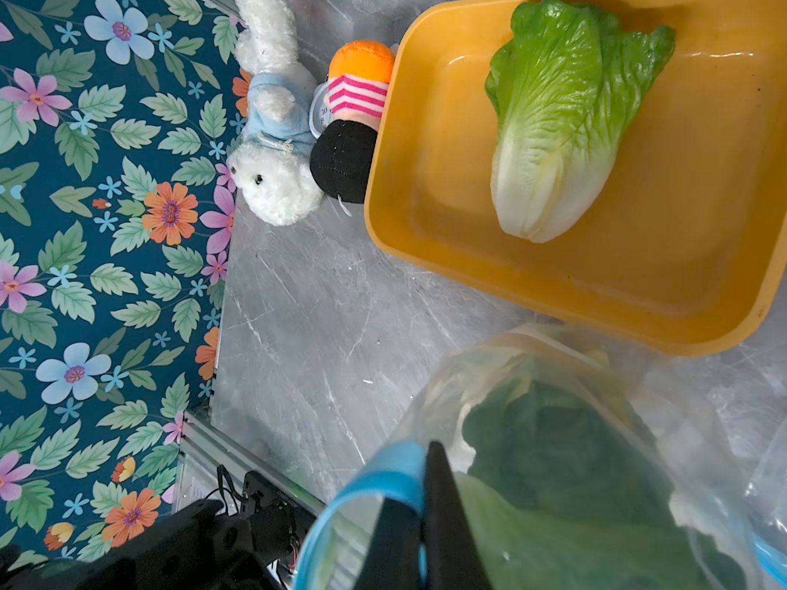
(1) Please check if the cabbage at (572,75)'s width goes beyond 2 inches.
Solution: Yes
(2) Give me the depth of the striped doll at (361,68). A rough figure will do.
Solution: Approximately 41 centimetres
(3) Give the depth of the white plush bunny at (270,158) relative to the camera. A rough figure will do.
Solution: Approximately 50 centimetres
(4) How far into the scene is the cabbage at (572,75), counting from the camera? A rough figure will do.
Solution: Approximately 28 centimetres
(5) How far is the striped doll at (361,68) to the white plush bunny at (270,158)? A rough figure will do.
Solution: Approximately 17 centimetres
